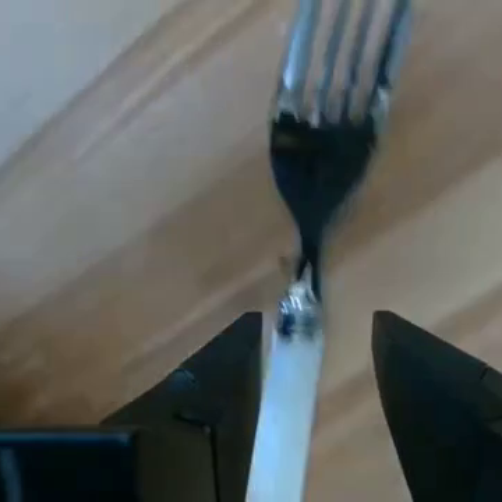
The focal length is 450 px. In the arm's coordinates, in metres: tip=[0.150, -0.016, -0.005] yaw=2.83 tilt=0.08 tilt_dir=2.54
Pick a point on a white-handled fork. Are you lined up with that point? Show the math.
White-handled fork: pixel (285, 398)
Spot straight below the gripper: (319, 324)
Offset right in the image ~ -0.008 m
Offset up in the image ~ -0.020 m
Image right, in the arm's axes = (cos(yaw), sin(yaw)) = (cos(2.83), sin(2.83)) = (-0.952, 0.307)
Image up, in the arm's axes = (-sin(yaw), cos(yaw)) = (-0.307, -0.952)
Move = offset right * image right + offset up * image up = -0.008 * (-0.952, 0.307) + (-0.020) * (-0.307, -0.952) = (0.014, 0.017) m
New position = tip + move = (0.150, -0.016) + (0.014, 0.017) = (0.164, 0.001) m
Length of the move = sqrt(0.014**2 + 0.017**2) = 0.022 m
Lined up (within 0.02 m)? 0.022 >= 0.02, so no
